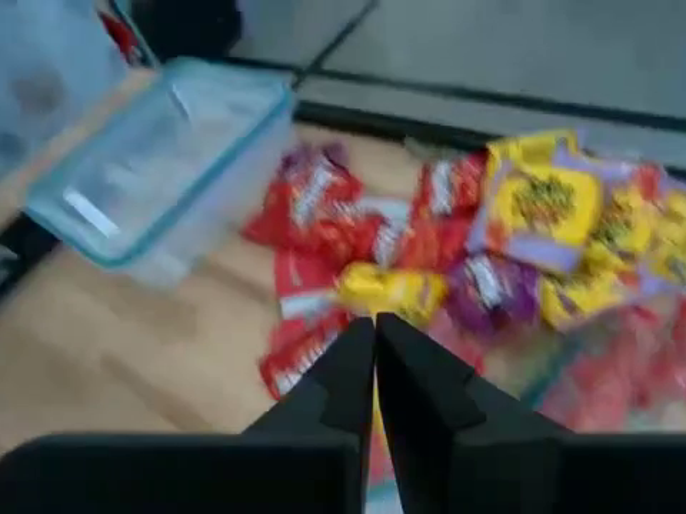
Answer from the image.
How big is the depth gap between the spot at pixel (606, 97) and the spot at pixel (145, 331)? It's 112 cm deeper.
dist the spot at pixel (549, 270) to the spot at pixel (606, 97)? Estimated: 151 cm.
What's the distance from my viewpoint to the spot at pixel (516, 307)? The camera is 29 cm from the spot at pixel (516, 307).
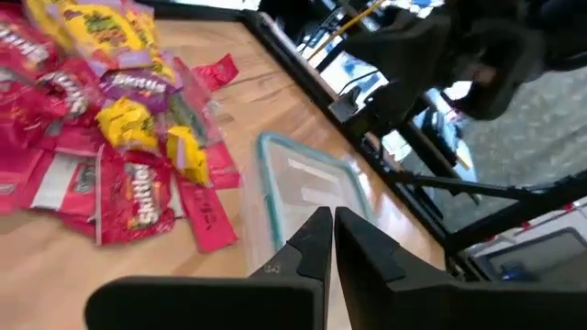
How big is the depth gap between the spot at pixel (572, 152) and the spot at pixel (93, 68)? It's 193 cm deeper.
dist the spot at pixel (359, 195) to the spot at pixel (239, 251)? Estimated: 32 cm.
What's the distance from my viewpoint to the spot at pixel (181, 212)? The camera is 30 cm from the spot at pixel (181, 212).
